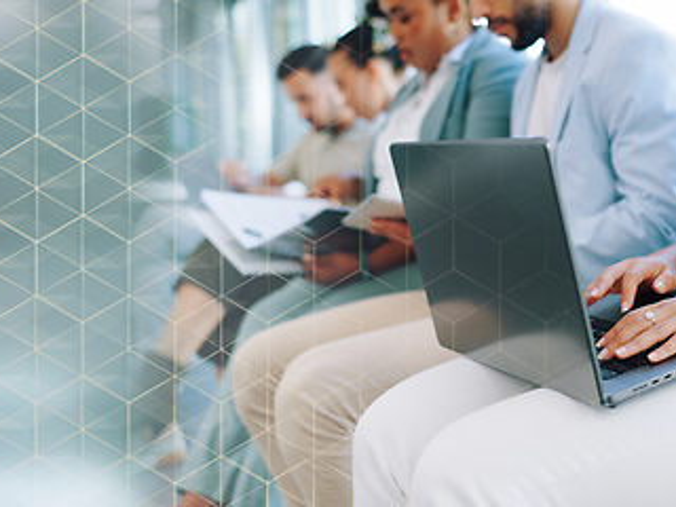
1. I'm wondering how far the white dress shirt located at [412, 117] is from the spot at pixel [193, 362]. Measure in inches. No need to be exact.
22 in
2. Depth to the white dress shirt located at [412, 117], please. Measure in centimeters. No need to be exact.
216 cm
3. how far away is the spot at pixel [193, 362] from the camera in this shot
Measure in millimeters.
2219 mm
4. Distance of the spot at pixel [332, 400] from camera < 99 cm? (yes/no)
no
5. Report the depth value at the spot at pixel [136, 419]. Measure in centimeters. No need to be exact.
222 cm
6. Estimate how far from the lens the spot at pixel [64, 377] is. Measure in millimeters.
2208 mm
